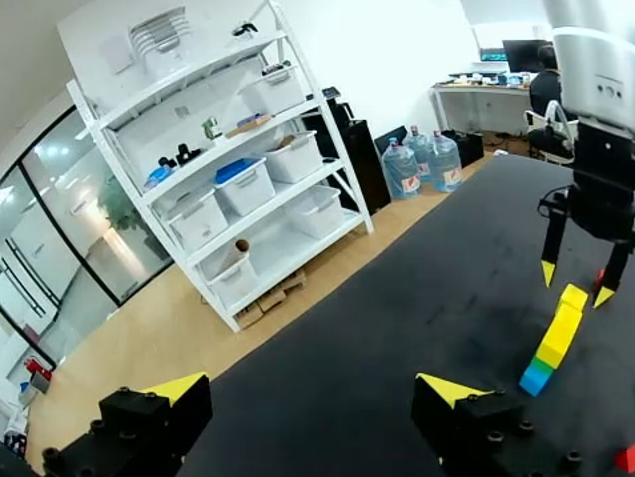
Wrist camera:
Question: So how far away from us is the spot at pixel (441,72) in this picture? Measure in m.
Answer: 2.397 m from the camera.

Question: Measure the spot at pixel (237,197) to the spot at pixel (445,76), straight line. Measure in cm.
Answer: Around 257.6 cm, point to point.

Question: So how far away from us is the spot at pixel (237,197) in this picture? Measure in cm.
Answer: 140.7 cm or so.

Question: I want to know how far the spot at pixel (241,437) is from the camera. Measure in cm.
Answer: Roughly 30.9 cm from the viewpoint.

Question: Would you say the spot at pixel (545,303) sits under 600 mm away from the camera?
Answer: yes

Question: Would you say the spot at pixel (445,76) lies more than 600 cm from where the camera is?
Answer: no

